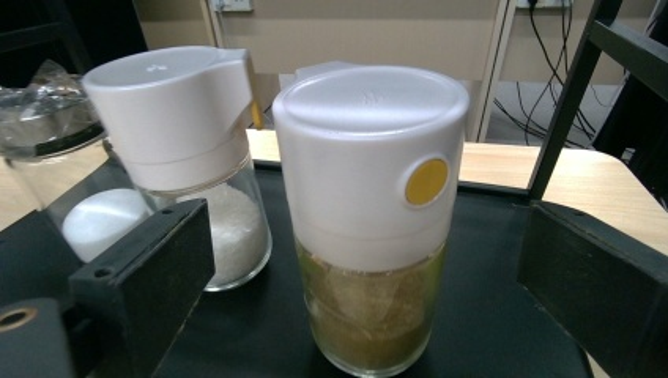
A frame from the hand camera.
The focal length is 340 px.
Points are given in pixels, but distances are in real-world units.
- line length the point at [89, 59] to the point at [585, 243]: 381 mm
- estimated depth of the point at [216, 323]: 192 mm
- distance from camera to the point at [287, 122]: 96 mm
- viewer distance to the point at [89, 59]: 305 mm
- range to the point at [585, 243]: 73 mm
